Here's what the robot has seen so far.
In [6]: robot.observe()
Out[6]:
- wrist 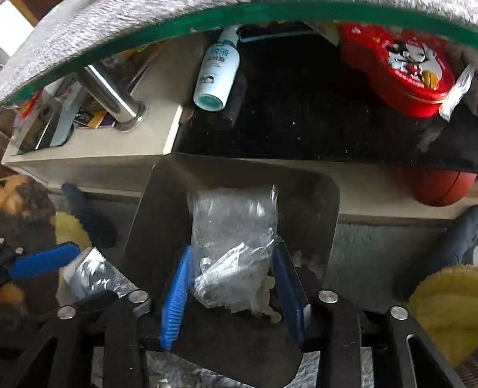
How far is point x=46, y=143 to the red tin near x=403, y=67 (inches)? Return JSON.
{"estimate_in": 21.6}
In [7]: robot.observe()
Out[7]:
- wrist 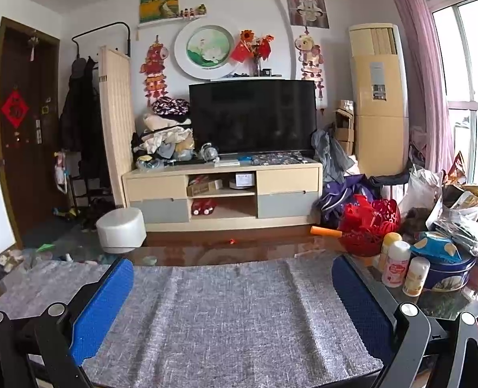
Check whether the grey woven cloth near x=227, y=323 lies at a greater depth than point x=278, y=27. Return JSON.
{"estimate": false}
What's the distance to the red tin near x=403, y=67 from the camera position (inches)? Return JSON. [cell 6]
{"estimate_in": 7.6}
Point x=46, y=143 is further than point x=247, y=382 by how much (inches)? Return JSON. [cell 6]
{"estimate_in": 7.3}
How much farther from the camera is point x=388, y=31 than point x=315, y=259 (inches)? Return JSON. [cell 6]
{"estimate_in": 1.2}
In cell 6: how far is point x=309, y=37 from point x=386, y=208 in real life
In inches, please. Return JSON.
{"estimate_in": 11.2}
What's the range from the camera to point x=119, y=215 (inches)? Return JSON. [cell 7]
{"estimate_in": 59.8}
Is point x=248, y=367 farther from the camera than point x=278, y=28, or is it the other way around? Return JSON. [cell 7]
{"estimate": "point x=278, y=28"}
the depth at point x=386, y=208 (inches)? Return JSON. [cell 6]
{"estimate_in": 13.3}
